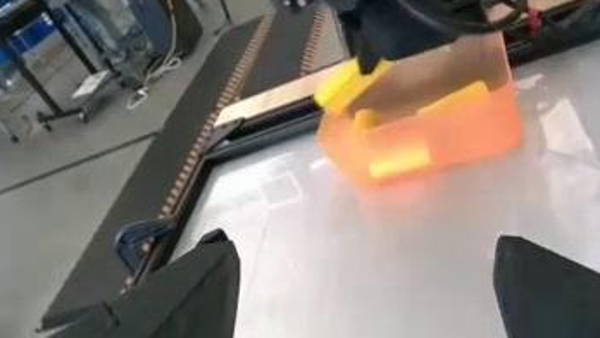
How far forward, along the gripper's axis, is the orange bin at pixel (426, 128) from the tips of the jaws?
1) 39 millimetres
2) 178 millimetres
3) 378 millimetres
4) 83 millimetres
3
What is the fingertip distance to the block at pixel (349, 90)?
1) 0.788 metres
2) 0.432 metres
2
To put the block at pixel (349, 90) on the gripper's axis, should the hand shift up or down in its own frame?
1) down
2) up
1
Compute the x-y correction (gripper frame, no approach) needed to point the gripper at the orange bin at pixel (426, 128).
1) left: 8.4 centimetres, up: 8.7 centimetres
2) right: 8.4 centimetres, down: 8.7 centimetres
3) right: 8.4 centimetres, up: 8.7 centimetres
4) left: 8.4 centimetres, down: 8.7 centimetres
2
